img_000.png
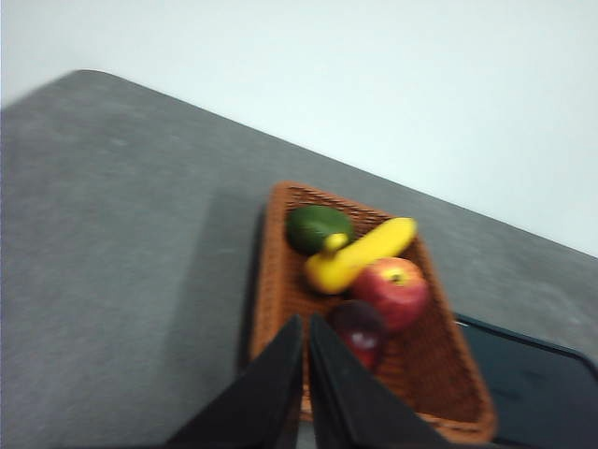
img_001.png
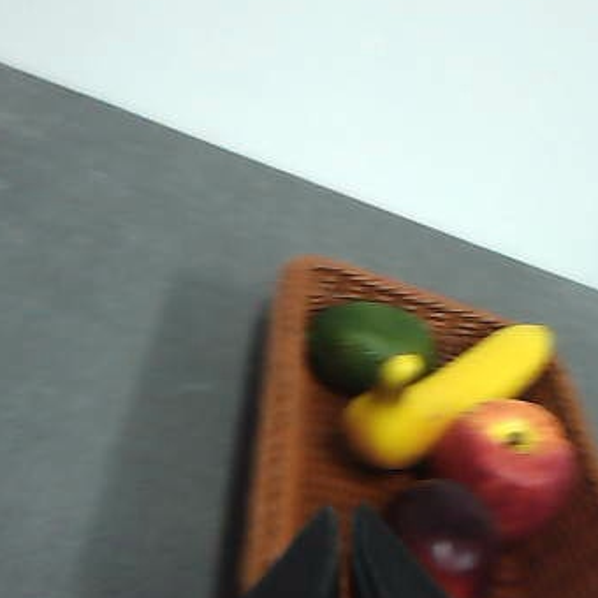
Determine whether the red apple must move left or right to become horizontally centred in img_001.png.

left

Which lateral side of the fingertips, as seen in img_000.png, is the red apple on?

right

